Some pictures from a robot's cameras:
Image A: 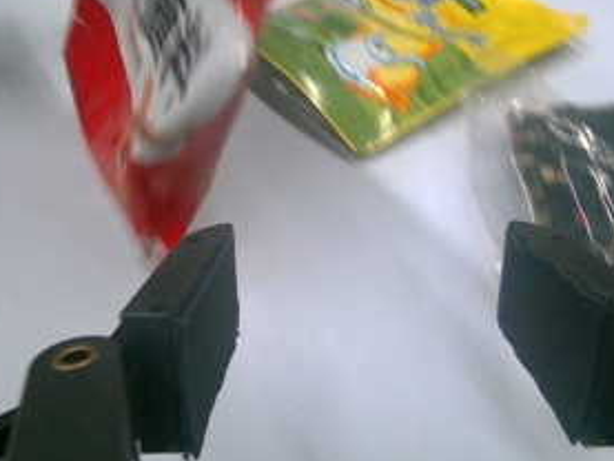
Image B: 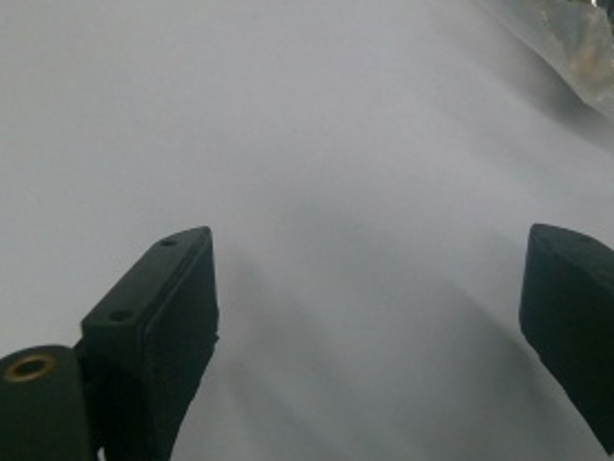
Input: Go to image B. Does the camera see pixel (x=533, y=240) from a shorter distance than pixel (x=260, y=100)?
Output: yes
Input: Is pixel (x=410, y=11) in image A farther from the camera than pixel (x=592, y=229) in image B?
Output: yes
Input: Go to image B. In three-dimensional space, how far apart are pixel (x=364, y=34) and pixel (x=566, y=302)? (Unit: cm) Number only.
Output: 12.0
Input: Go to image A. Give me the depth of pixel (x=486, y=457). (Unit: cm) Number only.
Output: 15.9
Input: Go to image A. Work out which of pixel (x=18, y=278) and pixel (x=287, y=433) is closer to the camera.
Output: pixel (x=287, y=433)
